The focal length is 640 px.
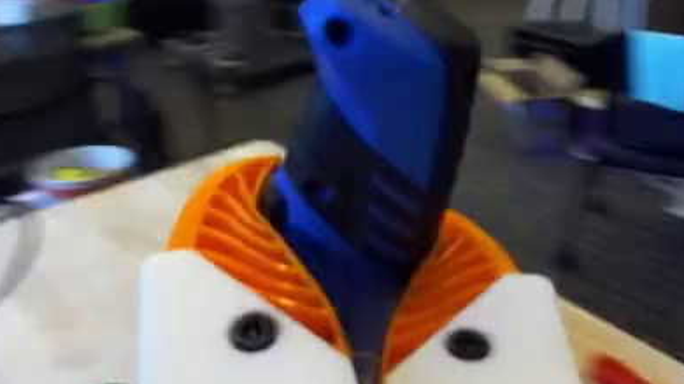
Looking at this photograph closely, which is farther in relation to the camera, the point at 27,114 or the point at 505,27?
the point at 505,27

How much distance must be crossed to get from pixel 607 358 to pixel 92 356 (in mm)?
534

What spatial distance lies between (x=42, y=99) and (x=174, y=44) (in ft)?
9.129

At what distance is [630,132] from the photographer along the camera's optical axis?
7.085 feet

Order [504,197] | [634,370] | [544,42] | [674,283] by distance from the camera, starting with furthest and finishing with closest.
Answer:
1. [544,42]
2. [504,197]
3. [674,283]
4. [634,370]

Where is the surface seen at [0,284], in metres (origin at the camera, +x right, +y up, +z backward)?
(-0.427, -0.116, -0.823)

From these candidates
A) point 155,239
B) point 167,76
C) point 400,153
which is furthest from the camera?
point 167,76

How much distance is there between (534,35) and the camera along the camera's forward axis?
3.629 m

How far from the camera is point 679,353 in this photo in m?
2.033

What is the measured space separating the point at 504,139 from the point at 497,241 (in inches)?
43.68

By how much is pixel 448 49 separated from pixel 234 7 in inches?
170.99

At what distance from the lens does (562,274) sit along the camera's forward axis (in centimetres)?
241.8

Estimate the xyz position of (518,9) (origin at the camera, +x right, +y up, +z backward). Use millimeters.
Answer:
(1756, 1820, -6269)

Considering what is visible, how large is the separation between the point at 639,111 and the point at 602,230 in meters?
0.727

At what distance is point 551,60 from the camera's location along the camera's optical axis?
3.481m

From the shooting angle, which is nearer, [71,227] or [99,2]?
[71,227]

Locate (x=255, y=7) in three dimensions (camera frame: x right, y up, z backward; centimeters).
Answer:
(-58.6, 124.9, -431.3)

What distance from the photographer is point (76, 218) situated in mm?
967

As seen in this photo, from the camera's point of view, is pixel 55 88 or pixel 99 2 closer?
pixel 55 88

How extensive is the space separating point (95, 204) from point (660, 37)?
1602mm

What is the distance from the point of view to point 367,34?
0.495 ft

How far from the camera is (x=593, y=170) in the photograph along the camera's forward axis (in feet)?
8.510

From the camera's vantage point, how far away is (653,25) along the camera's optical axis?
6.526 feet
